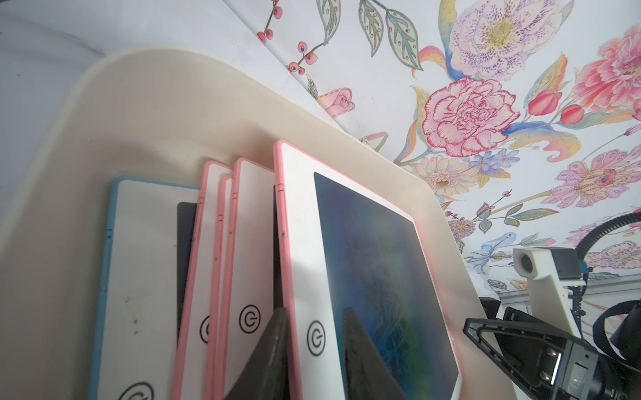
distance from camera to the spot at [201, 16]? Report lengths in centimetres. 23.1
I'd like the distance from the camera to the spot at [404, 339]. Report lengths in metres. 0.172
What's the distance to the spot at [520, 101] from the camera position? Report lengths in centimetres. 34.6
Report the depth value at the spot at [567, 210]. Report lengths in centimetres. 49.5
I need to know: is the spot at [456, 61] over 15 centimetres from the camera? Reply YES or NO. YES.
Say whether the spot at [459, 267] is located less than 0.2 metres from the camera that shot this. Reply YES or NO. NO.
